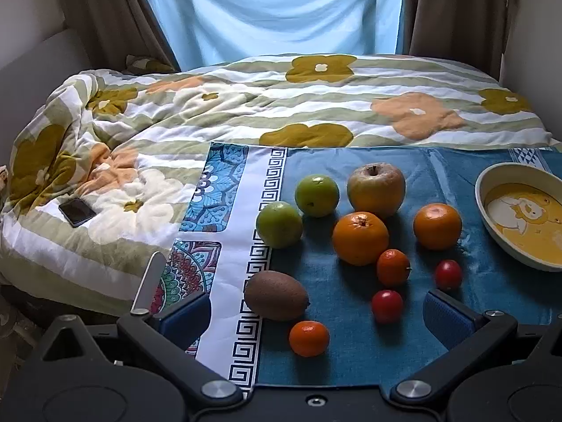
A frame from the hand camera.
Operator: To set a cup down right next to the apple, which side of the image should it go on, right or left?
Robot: Right
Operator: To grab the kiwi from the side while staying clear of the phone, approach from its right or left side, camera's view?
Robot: Right
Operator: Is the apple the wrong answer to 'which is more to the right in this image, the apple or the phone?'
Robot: No
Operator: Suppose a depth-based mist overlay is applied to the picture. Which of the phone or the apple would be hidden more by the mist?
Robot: The phone
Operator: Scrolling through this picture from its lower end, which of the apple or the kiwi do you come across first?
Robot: The kiwi
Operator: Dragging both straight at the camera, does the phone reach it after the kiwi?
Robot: Yes
